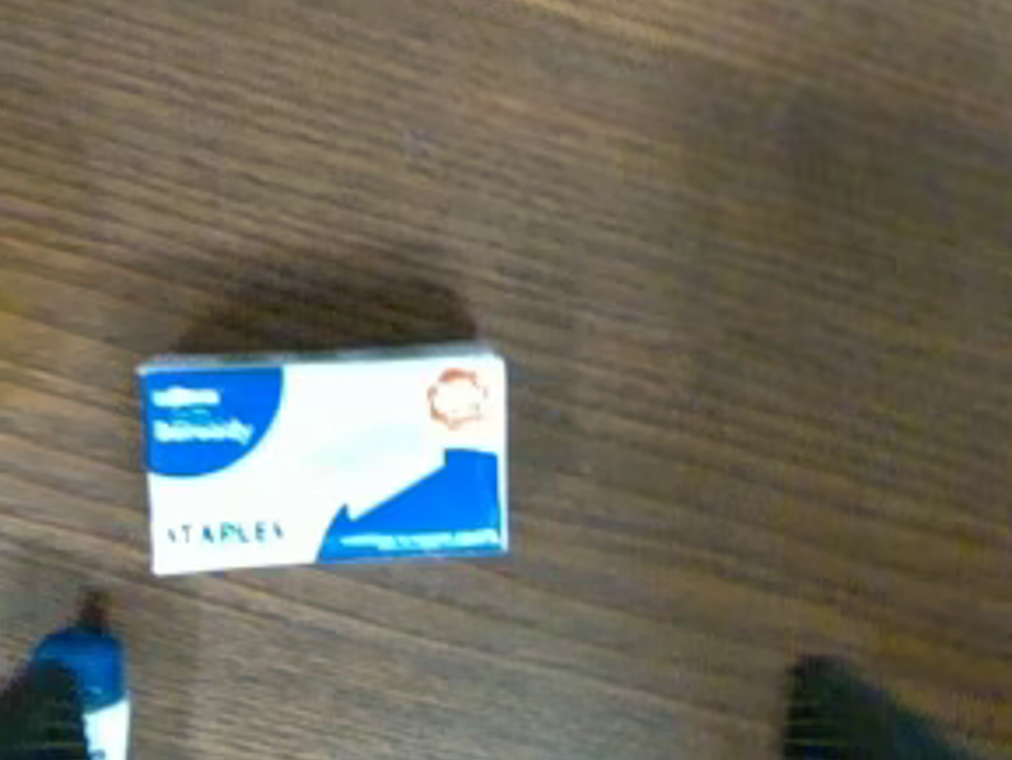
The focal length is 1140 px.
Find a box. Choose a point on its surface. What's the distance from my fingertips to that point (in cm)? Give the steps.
Where the fingertips would meet: pixel (438, 718), depth ≈ 9.5 cm
Box: pixel (327, 457), depth ≈ 16.3 cm
Ahead = object depth − fingertip depth = 16.3 − 9.5 = 6.8 cm
Right of the fingertips ≈ -1.7 cm
Down from the fingertips ≈ -1.4 cm
Distance = √(ahead² + right² + down²) = √(6.8² + (-1.7)² + (-1.4)²) = 7.1 cm
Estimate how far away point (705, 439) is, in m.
0.186
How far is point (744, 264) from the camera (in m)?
0.185
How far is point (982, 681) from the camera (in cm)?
19.4
